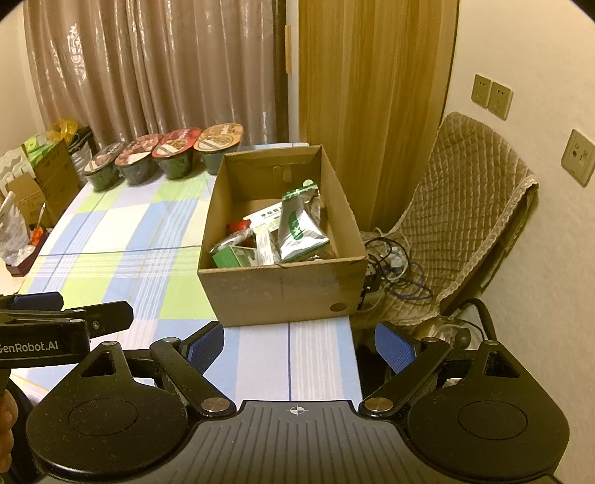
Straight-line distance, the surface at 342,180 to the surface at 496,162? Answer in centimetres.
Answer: 56.3
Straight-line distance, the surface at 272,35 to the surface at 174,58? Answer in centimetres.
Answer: 56.8
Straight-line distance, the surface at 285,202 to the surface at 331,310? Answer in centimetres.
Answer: 24.3
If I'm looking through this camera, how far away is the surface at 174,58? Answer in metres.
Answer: 1.181
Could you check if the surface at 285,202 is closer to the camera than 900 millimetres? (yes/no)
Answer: yes
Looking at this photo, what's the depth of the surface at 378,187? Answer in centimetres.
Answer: 100.6
